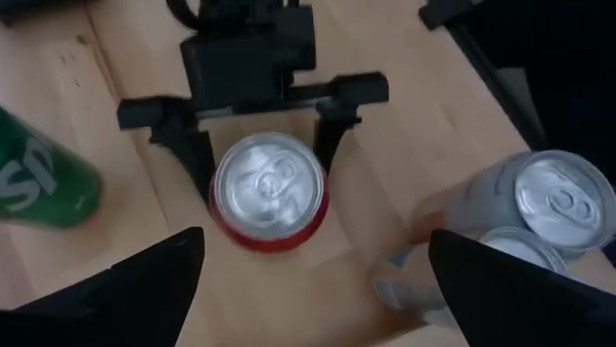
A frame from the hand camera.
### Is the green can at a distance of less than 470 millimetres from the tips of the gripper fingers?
yep

